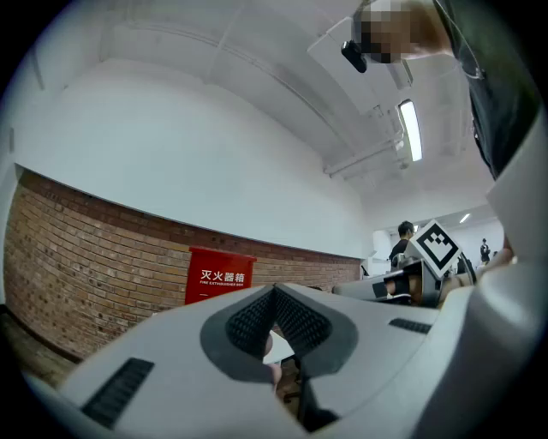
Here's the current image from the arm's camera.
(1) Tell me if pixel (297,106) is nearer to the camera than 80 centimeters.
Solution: no
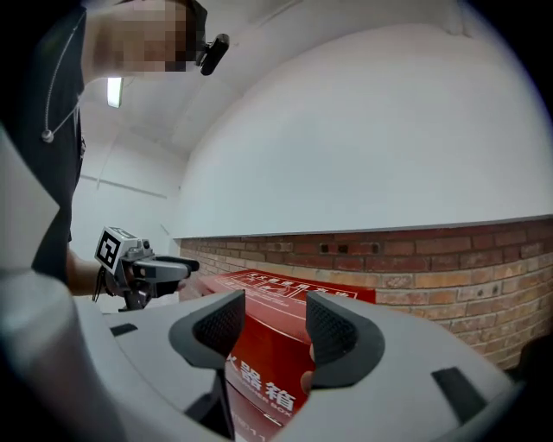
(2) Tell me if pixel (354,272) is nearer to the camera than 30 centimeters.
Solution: no
